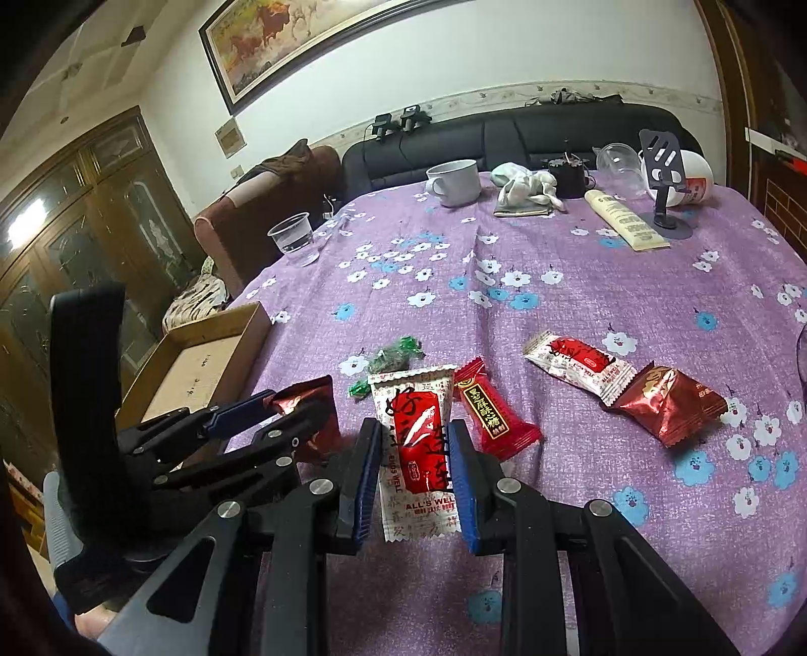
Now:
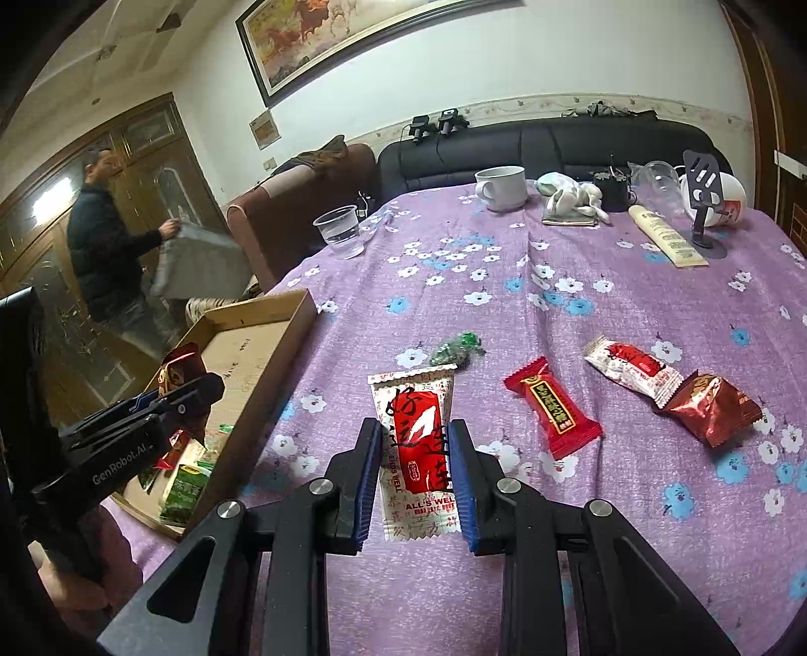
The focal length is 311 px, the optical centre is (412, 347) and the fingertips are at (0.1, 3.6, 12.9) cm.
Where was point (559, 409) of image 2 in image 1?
[492, 413]
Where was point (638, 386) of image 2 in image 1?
[583, 383]
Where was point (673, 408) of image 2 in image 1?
[623, 405]
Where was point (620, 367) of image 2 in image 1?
[563, 364]
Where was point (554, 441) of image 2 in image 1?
[487, 447]
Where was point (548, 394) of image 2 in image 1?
[480, 398]
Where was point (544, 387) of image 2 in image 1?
[477, 391]
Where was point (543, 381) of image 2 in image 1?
[476, 384]
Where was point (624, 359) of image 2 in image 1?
[567, 355]
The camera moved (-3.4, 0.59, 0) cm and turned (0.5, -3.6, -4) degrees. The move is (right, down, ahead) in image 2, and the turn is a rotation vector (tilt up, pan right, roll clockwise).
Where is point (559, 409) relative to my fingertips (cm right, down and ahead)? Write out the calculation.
Same point in image 1: (492, 413)
Lens distortion: too large to triangulate
Depth: about 16.6 cm
Right of the camera: about 8.7 cm
Down from the camera: about 3.6 cm
Offset = (right, down, depth) - fingertips = (8.7, 3.6, 16.6) - (0.1, 3.6, 12.9) = (8.6, 0.0, 3.7) cm
Is that point where the fingertips would close? no
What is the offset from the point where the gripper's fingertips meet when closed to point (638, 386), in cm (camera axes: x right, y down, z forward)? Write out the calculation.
Same point in image 1: (583, 383)
Lens distortion: too large to triangulate
Depth: about 16.1 cm
Right of the camera: about 14.6 cm
Down from the camera: about 2.5 cm
Offset = (right, down, depth) - fingertips = (14.6, 2.5, 16.1) - (0.1, 3.6, 12.9) = (14.5, -1.1, 3.2) cm
Is that point where the fingertips would close? no
